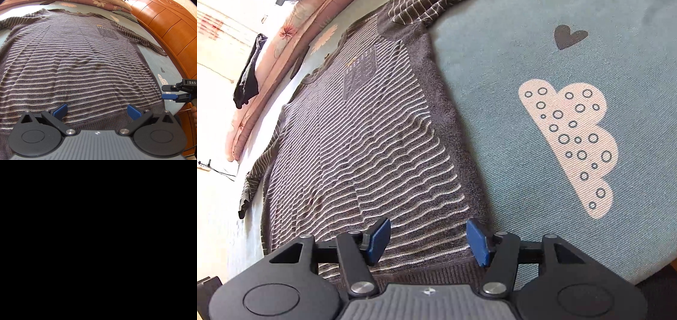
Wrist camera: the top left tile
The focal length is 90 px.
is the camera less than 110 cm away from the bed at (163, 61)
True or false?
True.
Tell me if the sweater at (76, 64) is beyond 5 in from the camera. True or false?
True.
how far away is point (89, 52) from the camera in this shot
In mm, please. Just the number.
238
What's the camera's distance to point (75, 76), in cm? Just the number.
19
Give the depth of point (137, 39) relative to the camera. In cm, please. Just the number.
42
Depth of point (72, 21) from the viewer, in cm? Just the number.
33
